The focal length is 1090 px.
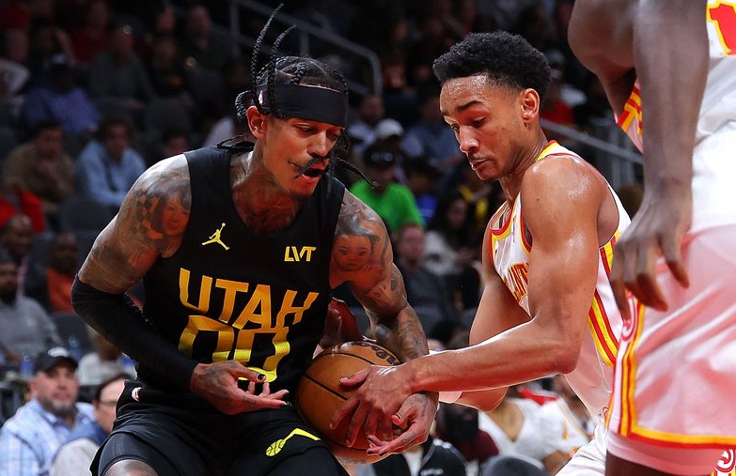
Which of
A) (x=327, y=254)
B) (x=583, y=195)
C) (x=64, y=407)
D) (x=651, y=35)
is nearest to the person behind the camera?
(x=651, y=35)

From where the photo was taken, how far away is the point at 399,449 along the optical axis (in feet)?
11.4

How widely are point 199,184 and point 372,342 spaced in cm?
83

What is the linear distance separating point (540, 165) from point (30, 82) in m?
9.57

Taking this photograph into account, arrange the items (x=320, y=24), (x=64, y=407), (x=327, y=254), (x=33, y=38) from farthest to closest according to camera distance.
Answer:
(x=320, y=24) > (x=33, y=38) > (x=64, y=407) > (x=327, y=254)

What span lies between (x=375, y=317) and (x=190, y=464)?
946mm

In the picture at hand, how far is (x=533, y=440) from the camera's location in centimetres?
701

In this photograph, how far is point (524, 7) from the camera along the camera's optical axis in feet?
55.5

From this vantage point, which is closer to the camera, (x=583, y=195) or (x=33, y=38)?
(x=583, y=195)

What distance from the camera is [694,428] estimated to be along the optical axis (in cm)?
211

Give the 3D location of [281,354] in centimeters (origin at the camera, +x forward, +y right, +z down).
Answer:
(388, -31, 41)

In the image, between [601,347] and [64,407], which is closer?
[601,347]

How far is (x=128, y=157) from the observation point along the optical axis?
1084cm

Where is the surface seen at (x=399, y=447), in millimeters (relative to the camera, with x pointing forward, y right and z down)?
(3477, 102, 666)

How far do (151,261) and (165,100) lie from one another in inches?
336

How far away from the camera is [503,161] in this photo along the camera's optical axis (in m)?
3.64

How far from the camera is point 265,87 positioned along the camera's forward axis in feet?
12.3

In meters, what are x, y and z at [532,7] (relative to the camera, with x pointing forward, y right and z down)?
(15.44, 2.32, -3.25)

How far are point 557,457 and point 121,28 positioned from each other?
301 inches

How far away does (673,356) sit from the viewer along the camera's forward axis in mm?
2094

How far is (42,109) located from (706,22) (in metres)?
9.95

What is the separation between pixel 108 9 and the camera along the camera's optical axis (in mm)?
12904
